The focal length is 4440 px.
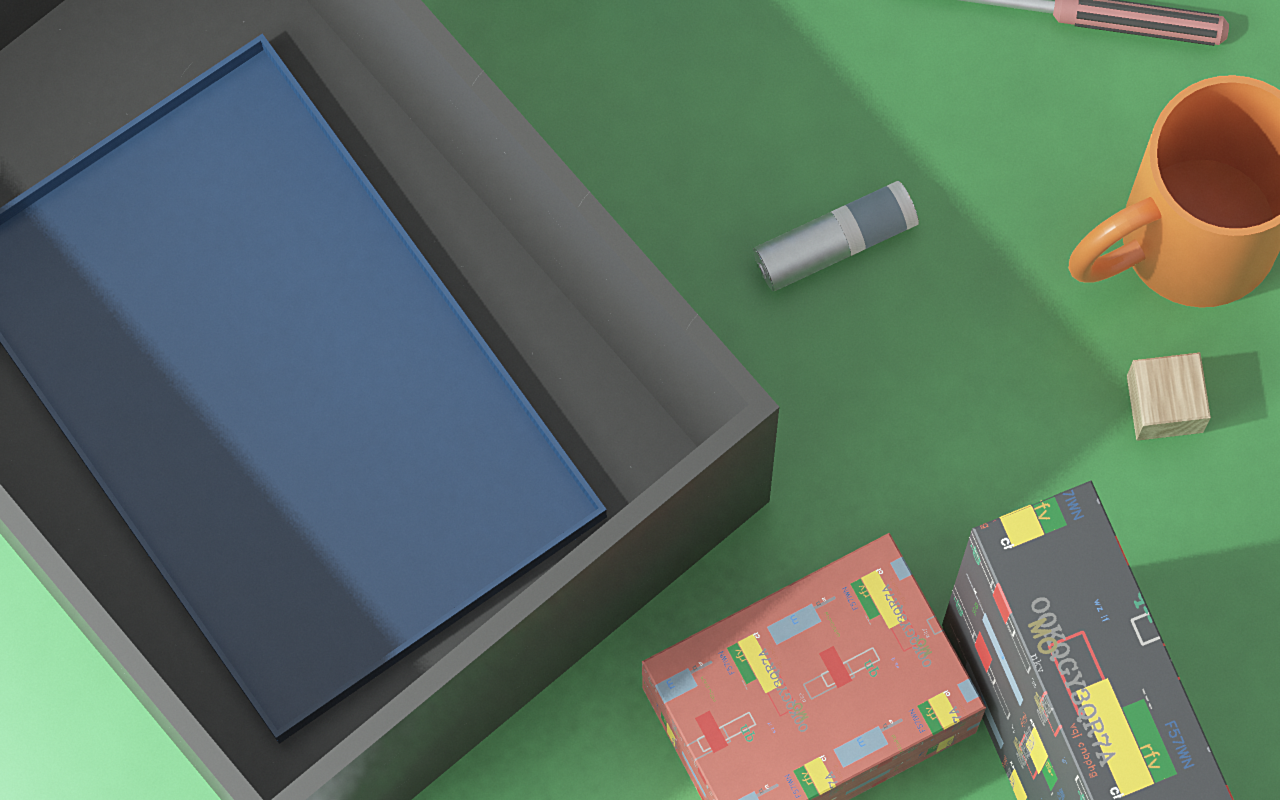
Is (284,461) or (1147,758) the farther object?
(284,461)

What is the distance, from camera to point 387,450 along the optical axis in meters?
1.899

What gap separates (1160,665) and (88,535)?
0.484 metres

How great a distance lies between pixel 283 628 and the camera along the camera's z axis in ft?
6.171

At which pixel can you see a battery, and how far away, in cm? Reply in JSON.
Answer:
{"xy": [835, 236], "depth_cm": 190.6}

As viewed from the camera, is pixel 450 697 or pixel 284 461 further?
pixel 284 461

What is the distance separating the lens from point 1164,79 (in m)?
1.943

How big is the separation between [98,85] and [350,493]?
0.216 meters

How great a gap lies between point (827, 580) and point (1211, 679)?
0.179 meters

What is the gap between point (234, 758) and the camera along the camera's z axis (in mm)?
1871

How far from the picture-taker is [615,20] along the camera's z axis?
195.1cm

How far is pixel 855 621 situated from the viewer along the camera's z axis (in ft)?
5.975

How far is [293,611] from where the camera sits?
188.3 centimetres

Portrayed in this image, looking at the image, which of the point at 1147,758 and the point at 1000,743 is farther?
the point at 1000,743

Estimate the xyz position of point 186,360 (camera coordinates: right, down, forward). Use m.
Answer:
(-0.195, -0.017, 1.909)

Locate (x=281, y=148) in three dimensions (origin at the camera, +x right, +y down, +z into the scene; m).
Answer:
(-0.156, -0.109, 1.932)

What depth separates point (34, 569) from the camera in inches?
71.90

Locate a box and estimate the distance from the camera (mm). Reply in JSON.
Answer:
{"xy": [816, 686], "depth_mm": 1815}

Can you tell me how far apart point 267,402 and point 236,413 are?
14 mm
